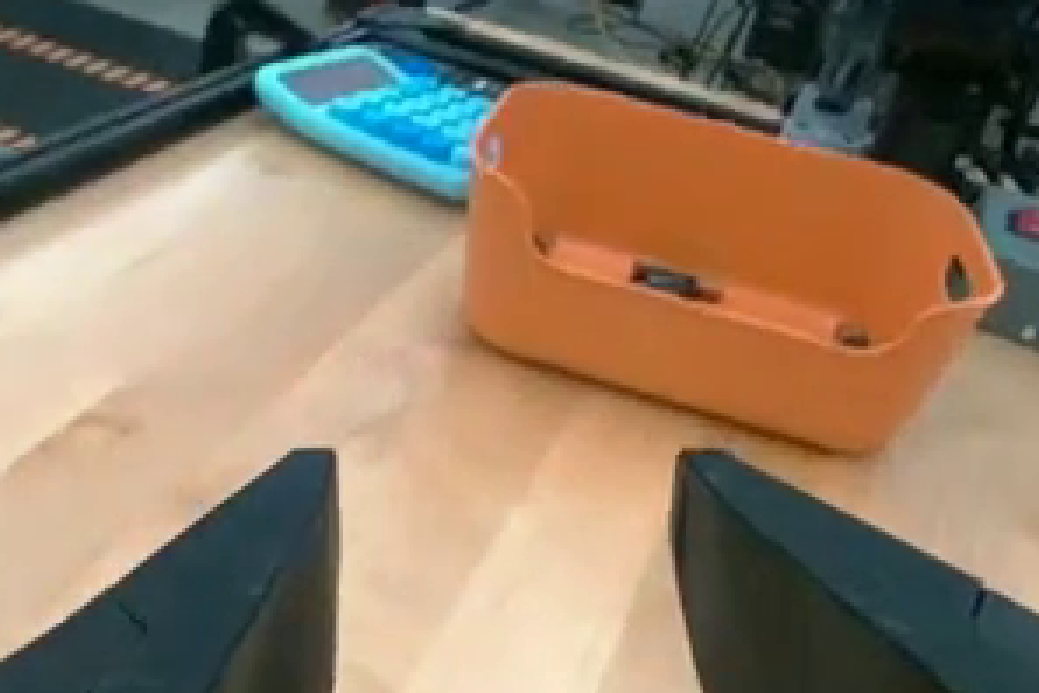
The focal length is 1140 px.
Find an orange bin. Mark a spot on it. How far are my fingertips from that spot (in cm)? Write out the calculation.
Where the fingertips would meet: at (513, 510), depth ≈ 11.0 cm
Orange bin: at (736, 271), depth ≈ 53.1 cm
Forward = object depth - fingertip depth = 53.1 - 11.0 = 42.1 cm
Right of the fingertips ≈ 14.4 cm
Down from the fingertips ≈ -3.8 cm
Straight-line distance = sqrt(forward^2 + right^2 + down^2) = sqrt(42.1^2 + 14.4^2 + (-3.8)^2) = 44.7 cm
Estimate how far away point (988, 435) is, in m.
0.481
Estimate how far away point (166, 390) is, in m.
0.406
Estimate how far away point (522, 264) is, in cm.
43.4
